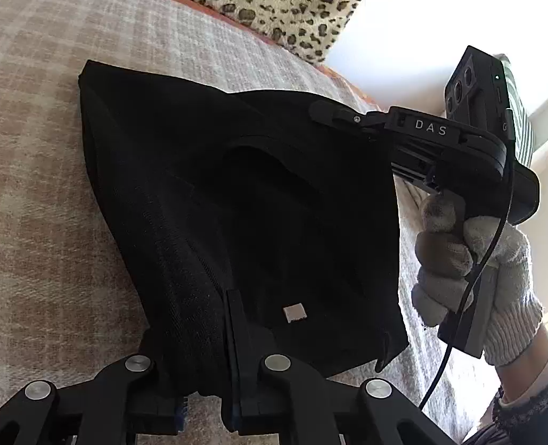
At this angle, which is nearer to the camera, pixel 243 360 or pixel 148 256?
pixel 243 360

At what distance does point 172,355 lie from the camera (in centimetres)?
8.7

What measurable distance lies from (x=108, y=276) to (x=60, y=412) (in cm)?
8.6

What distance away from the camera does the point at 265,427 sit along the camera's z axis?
6.8 cm

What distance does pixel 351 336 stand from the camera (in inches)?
7.94

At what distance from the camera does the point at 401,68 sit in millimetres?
734

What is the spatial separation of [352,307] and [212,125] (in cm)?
15.1

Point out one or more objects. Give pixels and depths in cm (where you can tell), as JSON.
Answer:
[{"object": "white knit glove", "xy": [514, 287]}, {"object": "small pale tag", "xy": [293, 313], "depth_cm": 18.2}, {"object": "black garment", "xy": [245, 202], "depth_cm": 18.9}]

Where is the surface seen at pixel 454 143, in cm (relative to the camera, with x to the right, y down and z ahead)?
(11.1, -4.5, 17.2)

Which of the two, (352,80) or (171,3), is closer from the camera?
(171,3)

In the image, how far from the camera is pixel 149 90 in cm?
19.1

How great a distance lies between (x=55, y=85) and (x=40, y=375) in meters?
0.175

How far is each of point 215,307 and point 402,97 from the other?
2.913ft

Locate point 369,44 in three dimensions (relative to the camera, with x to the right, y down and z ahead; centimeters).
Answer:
(23.8, -39.8, 65.3)

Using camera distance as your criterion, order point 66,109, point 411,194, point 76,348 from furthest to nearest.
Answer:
point 411,194 → point 66,109 → point 76,348

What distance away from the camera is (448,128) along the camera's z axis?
6.82 inches

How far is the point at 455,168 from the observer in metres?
0.193

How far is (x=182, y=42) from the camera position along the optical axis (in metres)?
0.290
